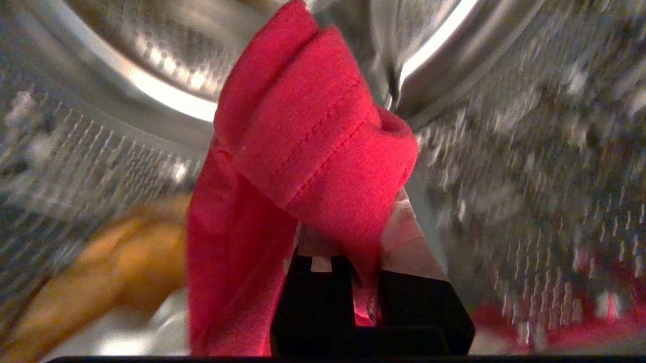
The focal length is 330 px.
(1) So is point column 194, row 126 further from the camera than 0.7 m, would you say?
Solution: no
